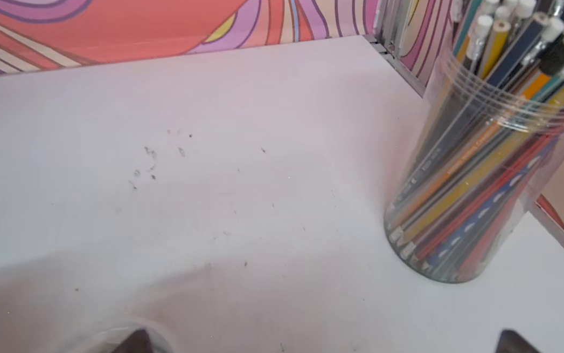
Camera distance of pixel (x=121, y=20)? Report lengths in mm. No need to be exact. Return JSON.
Answer: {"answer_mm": 451}
Camera distance of the pencils located at (x=482, y=158)? Report lengths in mm. No need to be exact. Return JSON.
Answer: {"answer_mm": 191}
For this image, determine the depth of pixel (x=76, y=263). Report lengths in mm. No need to be exact. Return JSON.
Answer: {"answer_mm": 271}
Out of pixel (x=204, y=43) and pixel (x=204, y=202), which one is the farther away? Return JSON.
Answer: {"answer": "pixel (x=204, y=43)"}
I need to know: is pixel (x=444, y=111) over 100 mm from the camera? Return JSON.
Answer: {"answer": true}
Is pixel (x=180, y=140) or pixel (x=383, y=347) the nearer one? Return JSON.
Answer: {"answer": "pixel (x=383, y=347)"}
